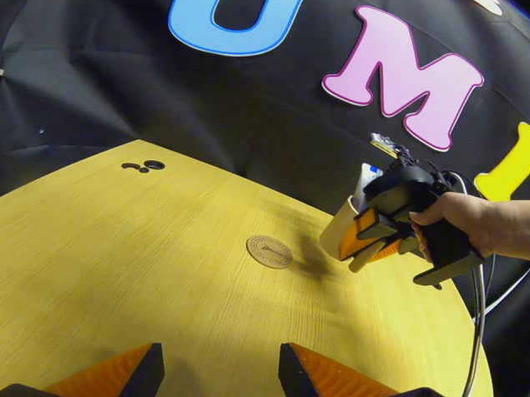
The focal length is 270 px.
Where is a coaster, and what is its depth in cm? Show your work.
Location: (269, 251)
Edge pixels: (247, 241), (291, 263)
Size in the image = √((291 - 247)² + (263 - 241)²) = 49 px
Real size ≈ 9.0 cm
Depth = focal length · real size / size in the image = 270 · 9.0 / 49 = 49.6 cm
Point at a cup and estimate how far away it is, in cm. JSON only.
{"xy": [336, 226], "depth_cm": 39.8}
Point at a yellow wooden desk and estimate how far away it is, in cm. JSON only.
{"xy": [93, 274], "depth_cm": 29.4}
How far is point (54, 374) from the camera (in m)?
0.17
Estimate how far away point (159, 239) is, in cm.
39.7
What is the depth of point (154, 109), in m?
0.61
